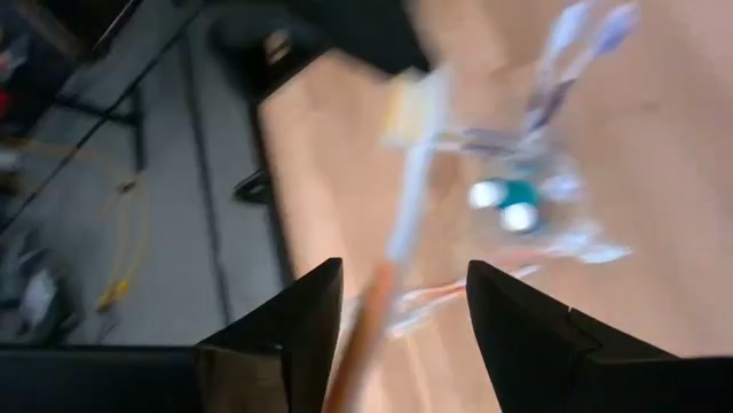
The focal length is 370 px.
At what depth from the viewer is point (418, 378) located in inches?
16.96

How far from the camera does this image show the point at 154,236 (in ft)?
7.723

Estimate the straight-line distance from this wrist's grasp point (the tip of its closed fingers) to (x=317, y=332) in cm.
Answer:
4.0

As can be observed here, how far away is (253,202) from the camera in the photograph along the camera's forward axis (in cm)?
62.0

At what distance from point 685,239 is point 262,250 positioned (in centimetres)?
170.4

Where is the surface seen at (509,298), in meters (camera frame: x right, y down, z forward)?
(0.030, 0.019, 0.080)

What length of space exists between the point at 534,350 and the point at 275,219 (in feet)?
1.774

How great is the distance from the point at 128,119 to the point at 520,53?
117.30 inches

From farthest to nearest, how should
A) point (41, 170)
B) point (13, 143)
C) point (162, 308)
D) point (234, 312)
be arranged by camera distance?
point (13, 143), point (41, 170), point (162, 308), point (234, 312)

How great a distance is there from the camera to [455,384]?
1.336ft

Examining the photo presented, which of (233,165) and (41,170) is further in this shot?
(41,170)

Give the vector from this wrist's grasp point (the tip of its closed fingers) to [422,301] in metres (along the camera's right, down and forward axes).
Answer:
(0.052, 0.089, 0.332)

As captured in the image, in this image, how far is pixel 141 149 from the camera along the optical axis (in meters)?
2.597

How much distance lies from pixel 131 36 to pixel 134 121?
0.788 meters

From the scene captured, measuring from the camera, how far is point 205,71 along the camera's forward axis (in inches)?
90.73

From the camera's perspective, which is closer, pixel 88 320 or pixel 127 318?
pixel 127 318

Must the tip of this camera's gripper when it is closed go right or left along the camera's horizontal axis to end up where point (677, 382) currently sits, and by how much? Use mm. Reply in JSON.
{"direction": "right", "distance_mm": 25}

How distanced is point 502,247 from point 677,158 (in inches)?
6.85

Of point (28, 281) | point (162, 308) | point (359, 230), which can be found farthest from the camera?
point (28, 281)

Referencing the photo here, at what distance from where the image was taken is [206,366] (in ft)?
0.116

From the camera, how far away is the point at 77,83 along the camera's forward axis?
11.094ft

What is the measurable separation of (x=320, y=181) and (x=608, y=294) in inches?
15.13

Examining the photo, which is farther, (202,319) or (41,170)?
(41,170)

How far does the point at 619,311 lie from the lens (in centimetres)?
33.7

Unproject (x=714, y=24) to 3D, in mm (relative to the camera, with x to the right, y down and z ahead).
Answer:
(307, -165, 329)

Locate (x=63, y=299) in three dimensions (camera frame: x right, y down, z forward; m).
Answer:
(-2.398, 0.701, 2.867)

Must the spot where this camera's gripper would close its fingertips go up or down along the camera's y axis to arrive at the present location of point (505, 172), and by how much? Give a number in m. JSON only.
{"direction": "up", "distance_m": 0.061}
